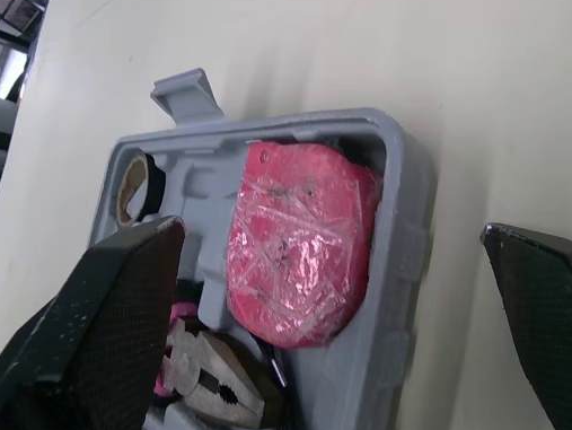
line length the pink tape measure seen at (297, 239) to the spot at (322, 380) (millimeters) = 39
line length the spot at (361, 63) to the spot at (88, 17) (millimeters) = 420
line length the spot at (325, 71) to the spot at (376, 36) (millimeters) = 23
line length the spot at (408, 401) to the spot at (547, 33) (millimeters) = 95
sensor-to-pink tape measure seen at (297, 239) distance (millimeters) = 123
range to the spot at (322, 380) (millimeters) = 122
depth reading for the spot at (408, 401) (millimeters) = 111
